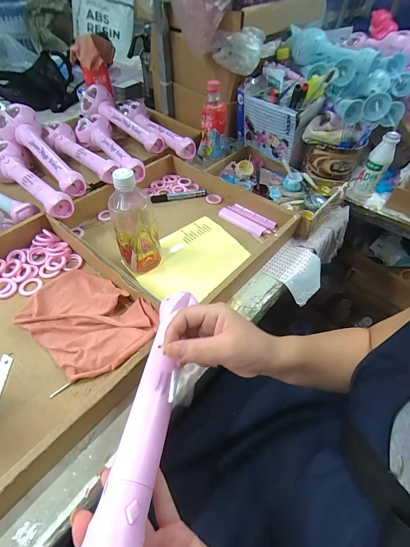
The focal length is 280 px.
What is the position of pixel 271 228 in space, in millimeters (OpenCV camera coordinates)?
(143, -96, 598)

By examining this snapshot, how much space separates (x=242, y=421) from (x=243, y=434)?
1.9 centimetres

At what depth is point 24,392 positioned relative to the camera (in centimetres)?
37.1

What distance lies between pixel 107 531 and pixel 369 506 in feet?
0.614

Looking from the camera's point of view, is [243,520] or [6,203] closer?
[243,520]

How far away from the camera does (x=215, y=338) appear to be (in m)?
0.259

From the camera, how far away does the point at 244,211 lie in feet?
2.068

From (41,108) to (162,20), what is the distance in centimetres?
55.0

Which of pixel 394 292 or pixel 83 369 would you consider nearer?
pixel 83 369

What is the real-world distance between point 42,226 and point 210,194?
37.2cm

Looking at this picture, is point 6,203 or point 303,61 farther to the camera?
point 303,61

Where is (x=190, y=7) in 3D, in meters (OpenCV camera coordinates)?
(-0.029, -0.527, 0.544)

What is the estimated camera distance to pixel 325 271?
3.063 feet

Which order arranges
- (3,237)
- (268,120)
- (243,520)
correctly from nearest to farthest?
(243,520) → (3,237) → (268,120)

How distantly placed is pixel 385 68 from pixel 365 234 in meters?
0.436

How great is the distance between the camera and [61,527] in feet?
0.951

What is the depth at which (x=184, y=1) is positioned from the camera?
1.783 ft

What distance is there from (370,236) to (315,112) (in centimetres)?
44.1

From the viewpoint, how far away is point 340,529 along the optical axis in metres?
0.212

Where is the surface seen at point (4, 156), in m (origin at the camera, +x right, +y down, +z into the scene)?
(-0.454, -0.264, 0.621)

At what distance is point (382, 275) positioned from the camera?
34.50 inches

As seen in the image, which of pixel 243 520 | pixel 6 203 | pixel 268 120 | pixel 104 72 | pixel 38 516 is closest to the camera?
pixel 38 516

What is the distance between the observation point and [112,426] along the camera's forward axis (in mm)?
354
